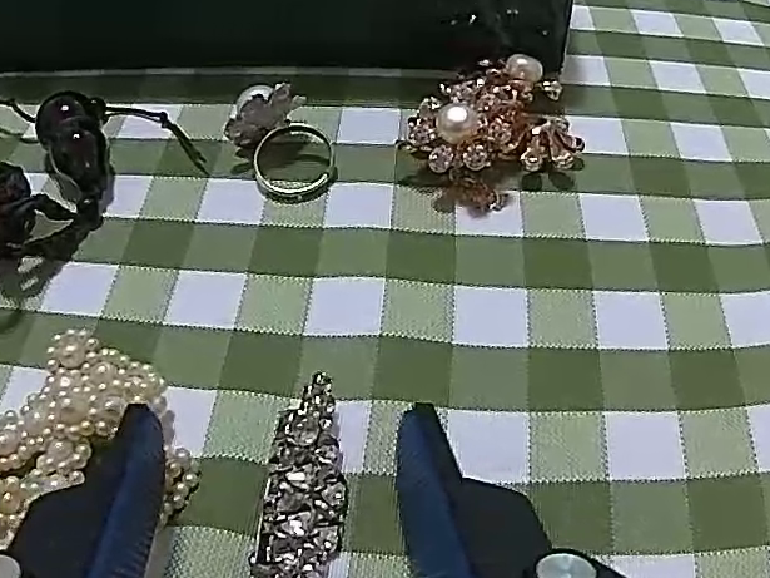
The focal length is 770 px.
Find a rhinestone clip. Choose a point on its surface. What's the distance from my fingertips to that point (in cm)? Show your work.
Where the fingertips would meet: pixel (287, 449), depth ≈ 12.9 cm
Rhinestone clip: pixel (302, 513), depth ≈ 12.0 cm
Ahead = object depth - fingertip depth = 12.0 - 12.9 = -0.9 cm
Right of the fingertips ≈ 0.2 cm
Down from the fingertips ≈ 0.8 cm
Distance = √(ahead² + right² + down²) = √((-0.9)² + 0.2² + 0.8²) = 1.2 cm
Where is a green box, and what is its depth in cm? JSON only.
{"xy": [133, 30], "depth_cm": 20.8}
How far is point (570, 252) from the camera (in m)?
0.154
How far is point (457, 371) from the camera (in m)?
0.138
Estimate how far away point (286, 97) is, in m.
0.179
